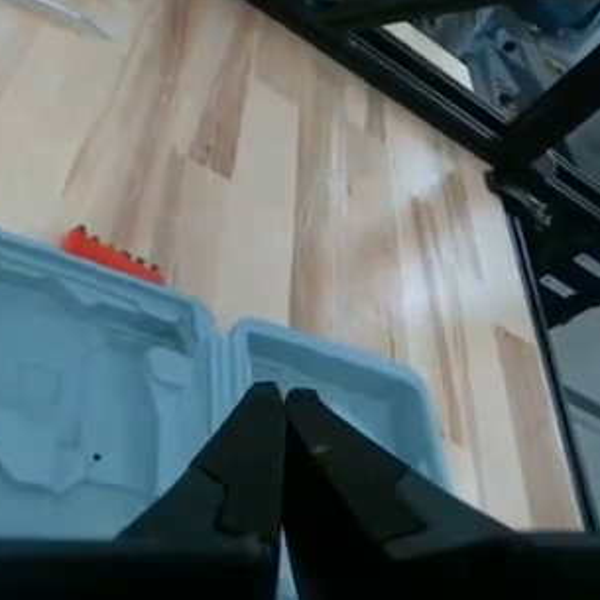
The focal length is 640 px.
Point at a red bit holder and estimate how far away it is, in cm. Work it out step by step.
Position in the image: (79, 242)
Edge pixels: (65, 236), (159, 270)
Size in pixels = √((159 − 65)² + (270 − 236)²) = 100 px
Physical size ≈ 4.6 cm
Distance = focal length × physical size / size in pixels = 640 × 4.6 / 100 = 29.4 cm
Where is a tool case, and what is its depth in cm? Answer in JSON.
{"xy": [61, 378], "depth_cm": 24.5}
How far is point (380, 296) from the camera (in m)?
0.400
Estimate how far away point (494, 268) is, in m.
0.505
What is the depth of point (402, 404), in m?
0.336
